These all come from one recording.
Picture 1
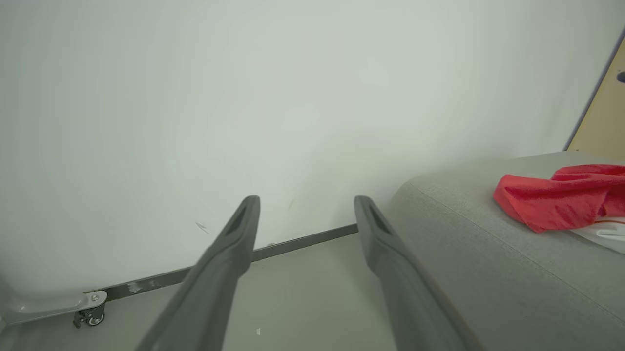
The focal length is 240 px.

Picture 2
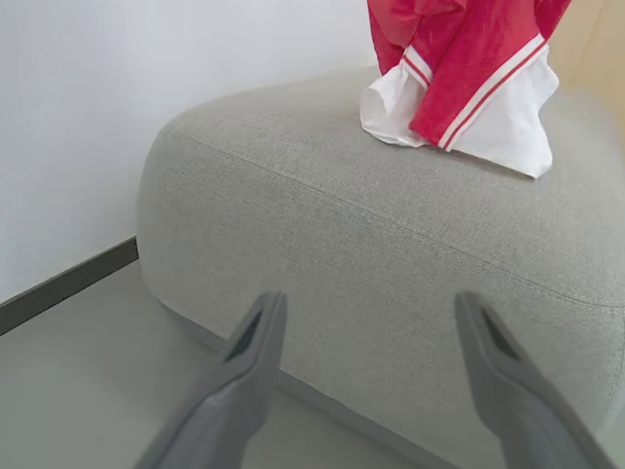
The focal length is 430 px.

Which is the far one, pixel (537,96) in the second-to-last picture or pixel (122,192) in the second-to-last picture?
Pixel (537,96) in the second-to-last picture
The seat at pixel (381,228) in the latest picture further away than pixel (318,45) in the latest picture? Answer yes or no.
No
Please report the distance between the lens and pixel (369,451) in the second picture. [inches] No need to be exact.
About 21 inches
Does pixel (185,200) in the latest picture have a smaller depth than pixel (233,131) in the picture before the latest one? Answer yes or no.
Yes
